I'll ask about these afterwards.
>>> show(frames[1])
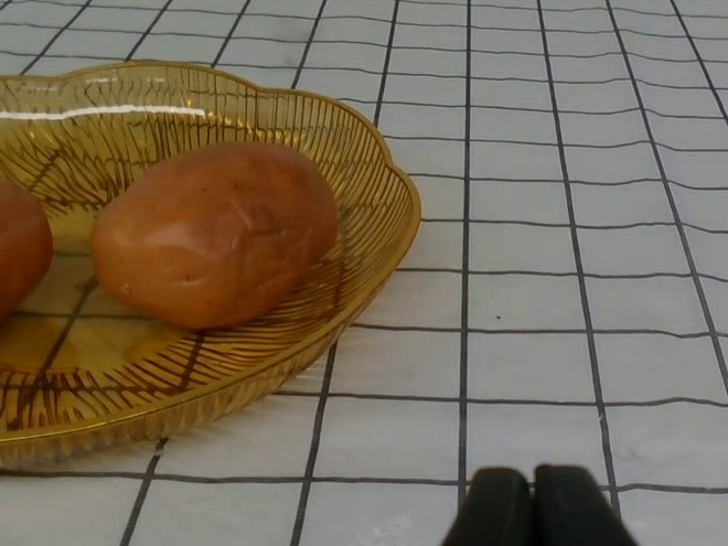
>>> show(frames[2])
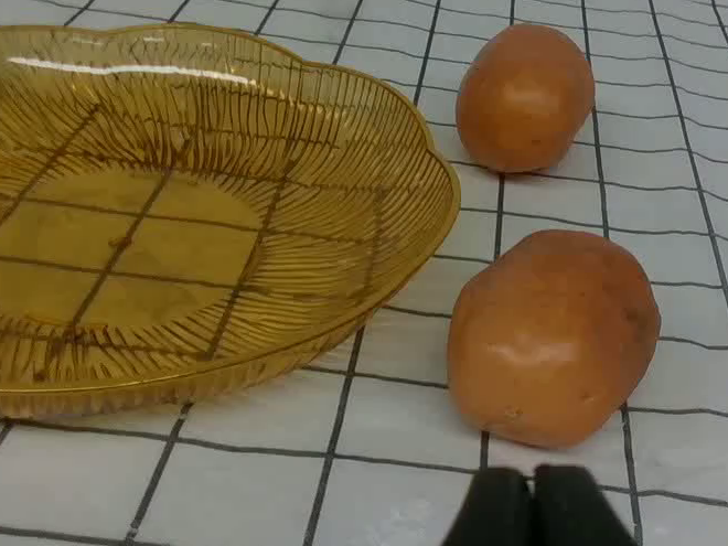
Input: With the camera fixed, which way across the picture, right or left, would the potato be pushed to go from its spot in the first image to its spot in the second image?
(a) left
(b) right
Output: b
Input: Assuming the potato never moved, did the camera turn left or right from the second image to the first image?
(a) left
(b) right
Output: b
